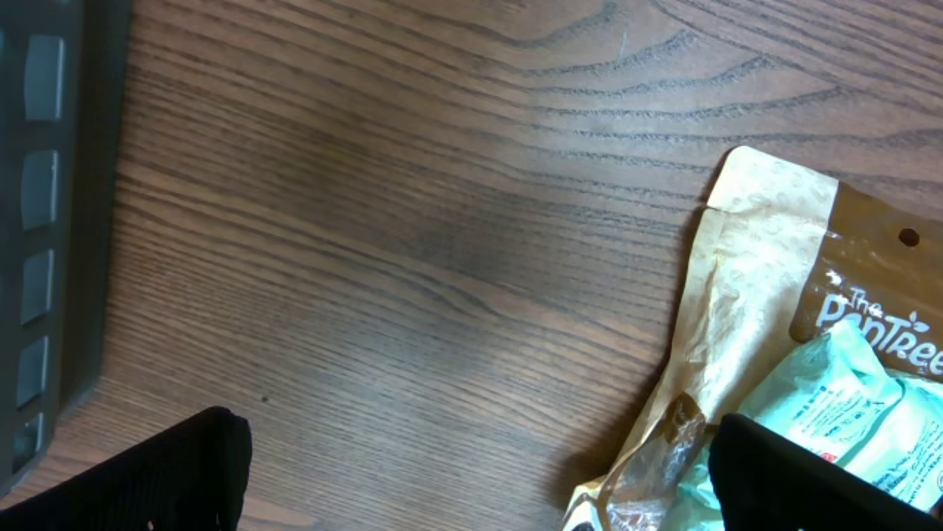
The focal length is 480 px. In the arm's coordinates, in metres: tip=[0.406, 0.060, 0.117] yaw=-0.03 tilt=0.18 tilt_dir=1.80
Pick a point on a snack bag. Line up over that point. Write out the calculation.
Snack bag: at (814, 258)
Going straight down, the gripper lands at: (484, 266)
Offset right in the picture ~ 0.131 m
Offset up in the picture ~ 0.011 m
Picture right, in the arm's axes = (cos(yaw), sin(yaw)) = (cos(-0.03), sin(-0.03)) = (1.000, -0.030)
Picture up, in the arm's axes = (-sin(yaw), cos(yaw)) = (0.030, 1.000)
Move = offset right * picture right + offset up * picture up = 0.131 * (1.000, -0.030) + 0.011 * (0.030, 1.000) = (0.131, 0.007) m
Target = tip + move = (0.406, 0.060) + (0.131, 0.007) = (0.537, 0.067) m
Distance to move = sqrt(0.131**2 + 0.007**2) = 0.131 m
Lined up before moving (within 0.02 m)? 0.131 >= 0.02, so no
